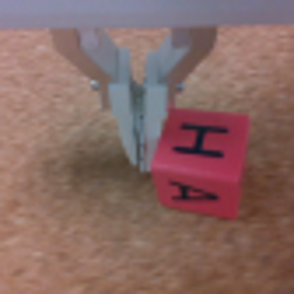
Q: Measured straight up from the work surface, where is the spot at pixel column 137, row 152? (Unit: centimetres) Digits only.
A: 1.8
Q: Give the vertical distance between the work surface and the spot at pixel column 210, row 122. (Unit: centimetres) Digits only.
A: 4.0
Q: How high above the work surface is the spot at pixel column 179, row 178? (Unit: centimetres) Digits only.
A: 3.2
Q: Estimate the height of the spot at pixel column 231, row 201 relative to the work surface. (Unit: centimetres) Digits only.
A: 2.0
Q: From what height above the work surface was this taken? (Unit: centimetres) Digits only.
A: 15.7
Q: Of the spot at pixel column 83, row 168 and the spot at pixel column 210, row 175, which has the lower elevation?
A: spot at pixel column 83, row 168
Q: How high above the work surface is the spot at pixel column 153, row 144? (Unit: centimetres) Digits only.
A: 3.2
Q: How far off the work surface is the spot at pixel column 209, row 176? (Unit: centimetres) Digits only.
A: 3.6
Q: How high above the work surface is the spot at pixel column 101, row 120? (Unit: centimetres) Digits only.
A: 0.0
